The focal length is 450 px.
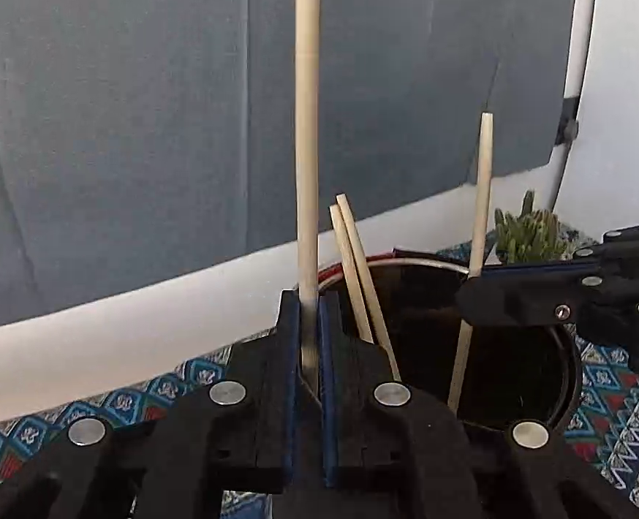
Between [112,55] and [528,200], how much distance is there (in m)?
0.345

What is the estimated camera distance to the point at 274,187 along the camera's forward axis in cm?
40.8

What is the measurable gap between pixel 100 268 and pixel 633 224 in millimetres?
831

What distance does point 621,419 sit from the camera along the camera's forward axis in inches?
11.34

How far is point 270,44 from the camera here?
32.9 cm

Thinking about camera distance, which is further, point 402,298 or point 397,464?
point 402,298

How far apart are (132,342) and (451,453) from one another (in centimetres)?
39.0

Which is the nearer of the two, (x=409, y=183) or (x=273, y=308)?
(x=273, y=308)

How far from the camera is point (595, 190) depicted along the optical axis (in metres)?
0.726

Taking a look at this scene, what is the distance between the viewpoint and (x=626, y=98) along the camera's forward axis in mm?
613

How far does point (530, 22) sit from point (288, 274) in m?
0.472

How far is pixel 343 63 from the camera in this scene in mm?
377

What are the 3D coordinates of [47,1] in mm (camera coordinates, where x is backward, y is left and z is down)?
(-216, 178, -160)

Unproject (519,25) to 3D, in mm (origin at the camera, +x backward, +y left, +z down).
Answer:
(-502, -274, -303)

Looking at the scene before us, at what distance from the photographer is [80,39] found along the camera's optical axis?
24.4 cm

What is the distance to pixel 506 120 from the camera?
0.582 m

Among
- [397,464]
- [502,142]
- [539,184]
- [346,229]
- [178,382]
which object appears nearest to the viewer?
[397,464]

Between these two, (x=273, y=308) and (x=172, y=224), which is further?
(x=273, y=308)

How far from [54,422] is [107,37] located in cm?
26.9

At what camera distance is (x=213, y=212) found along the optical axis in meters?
0.384

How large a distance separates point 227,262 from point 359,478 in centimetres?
36.7

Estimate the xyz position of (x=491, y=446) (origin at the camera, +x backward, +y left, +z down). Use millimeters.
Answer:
(-73, -31, 35)

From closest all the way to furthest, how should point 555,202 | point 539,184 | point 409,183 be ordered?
1. point 409,183
2. point 539,184
3. point 555,202
